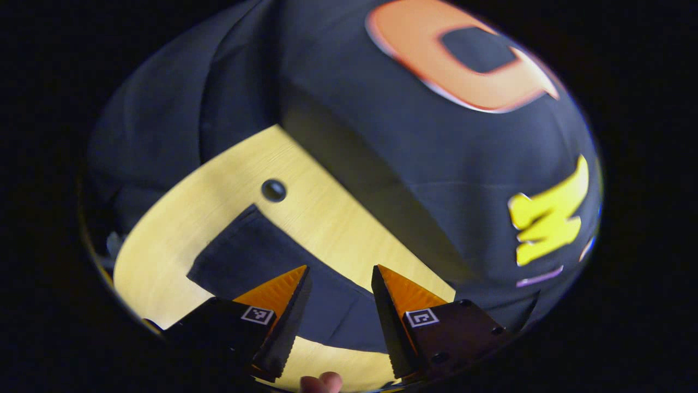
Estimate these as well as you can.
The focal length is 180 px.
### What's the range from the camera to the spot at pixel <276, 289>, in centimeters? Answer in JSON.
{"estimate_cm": 9.5}

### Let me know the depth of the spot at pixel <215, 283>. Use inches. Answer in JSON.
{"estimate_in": 7.5}

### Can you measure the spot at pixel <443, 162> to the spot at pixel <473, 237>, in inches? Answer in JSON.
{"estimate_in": 9.0}

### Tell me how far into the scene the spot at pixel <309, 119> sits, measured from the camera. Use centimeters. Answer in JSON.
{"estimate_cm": 31.4}

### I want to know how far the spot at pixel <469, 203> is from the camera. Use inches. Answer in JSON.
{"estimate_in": 10.9}

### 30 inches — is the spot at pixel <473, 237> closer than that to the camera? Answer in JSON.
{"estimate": true}

